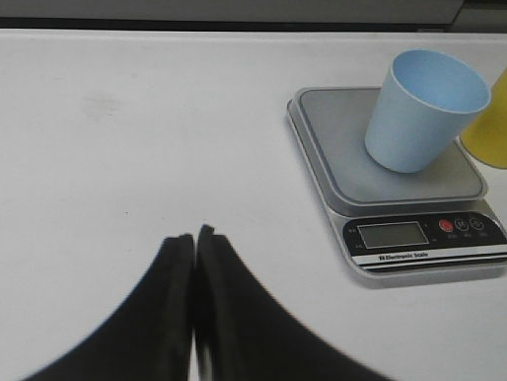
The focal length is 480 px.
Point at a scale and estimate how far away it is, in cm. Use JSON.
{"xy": [397, 192], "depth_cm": 40.2}
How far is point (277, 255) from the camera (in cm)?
39.1
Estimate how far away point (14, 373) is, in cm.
31.1
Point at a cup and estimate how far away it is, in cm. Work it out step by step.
Position in the image: (423, 111)
Edge pixels: (385, 76), (450, 141)
Apparent size = √((450 - 385)² + (141 - 76)²) = 92 px
Real size ≈ 7.1 cm
Distance from the camera = focal length × real size / apparent size = 480 × 7.1 / 92 = 37.0 cm
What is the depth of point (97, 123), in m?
0.470
